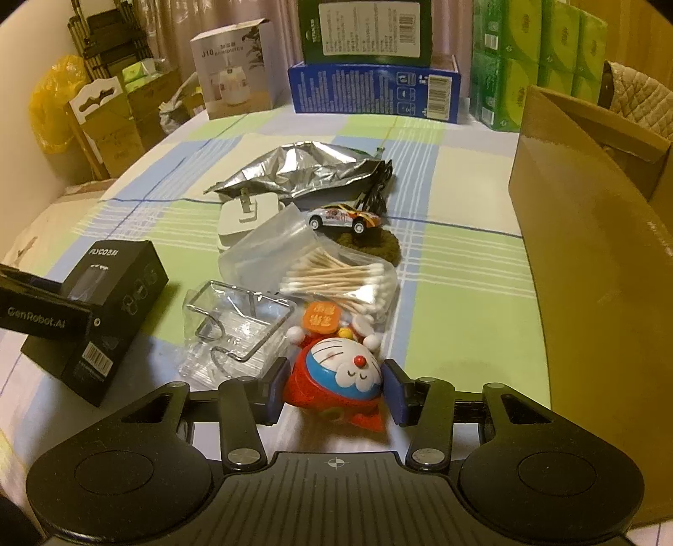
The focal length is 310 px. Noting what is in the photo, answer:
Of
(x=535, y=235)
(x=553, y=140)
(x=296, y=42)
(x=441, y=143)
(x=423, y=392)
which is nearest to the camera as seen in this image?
(x=423, y=392)

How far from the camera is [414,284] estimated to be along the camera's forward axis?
0.764ft

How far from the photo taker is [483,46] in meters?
0.34

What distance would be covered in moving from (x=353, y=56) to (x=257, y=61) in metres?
0.18

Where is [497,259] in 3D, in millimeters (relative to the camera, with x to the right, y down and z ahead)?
(138, -27, 243)

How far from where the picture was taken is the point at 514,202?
0.28m

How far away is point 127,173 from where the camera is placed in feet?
1.41

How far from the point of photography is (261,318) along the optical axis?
20.0 cm

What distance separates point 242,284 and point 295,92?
1.335 feet

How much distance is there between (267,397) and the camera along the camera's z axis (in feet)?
0.31

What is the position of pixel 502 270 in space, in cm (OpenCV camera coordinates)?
(13.8, -1.8, 23.4)

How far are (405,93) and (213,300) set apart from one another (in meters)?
0.42

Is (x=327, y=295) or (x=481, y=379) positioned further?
(x=327, y=295)

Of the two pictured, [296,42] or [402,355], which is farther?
[296,42]

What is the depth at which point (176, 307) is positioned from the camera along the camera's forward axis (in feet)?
0.78

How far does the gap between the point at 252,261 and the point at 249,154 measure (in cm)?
24.7

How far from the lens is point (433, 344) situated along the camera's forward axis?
0.20m

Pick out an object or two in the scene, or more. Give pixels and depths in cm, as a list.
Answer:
- open cardboard box (589, 252): 13.1 cm
- toy car (343, 219): 25.0 cm
